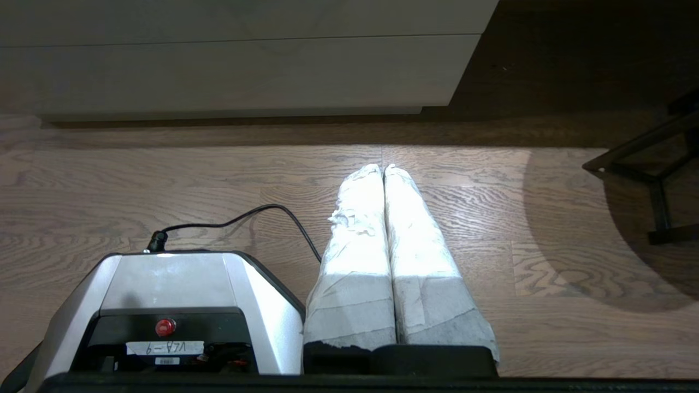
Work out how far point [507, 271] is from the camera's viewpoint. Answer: Roughly 81 cm from the viewpoint.
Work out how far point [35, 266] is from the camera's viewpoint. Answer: Roughly 88 cm from the viewpoint.
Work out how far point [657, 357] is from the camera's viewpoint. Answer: Roughly 76 cm from the viewpoint.
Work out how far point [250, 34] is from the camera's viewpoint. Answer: Roughly 57 cm from the viewpoint.
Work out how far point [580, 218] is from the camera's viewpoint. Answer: Roughly 83 cm from the viewpoint.
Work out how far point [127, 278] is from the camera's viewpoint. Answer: Roughly 60 cm from the viewpoint.
